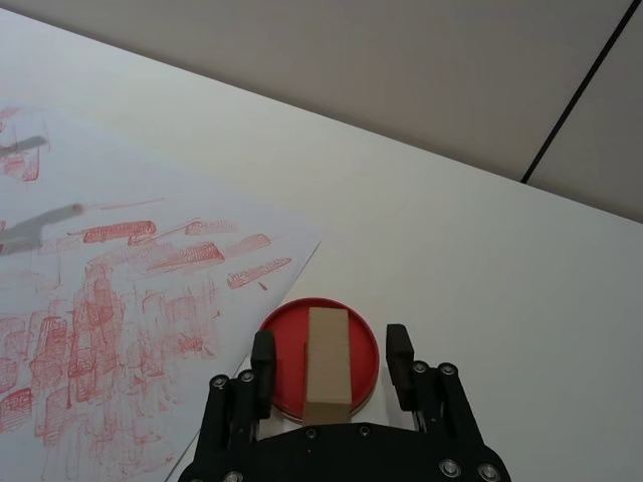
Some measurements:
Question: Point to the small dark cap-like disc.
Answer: I don't see the small dark cap-like disc anywhere in the frame.

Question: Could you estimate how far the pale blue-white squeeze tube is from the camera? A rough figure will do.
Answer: There isn't a pale blue-white squeeze tube in this view.

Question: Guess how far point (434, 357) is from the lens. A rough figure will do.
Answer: Around 22 centimeters.

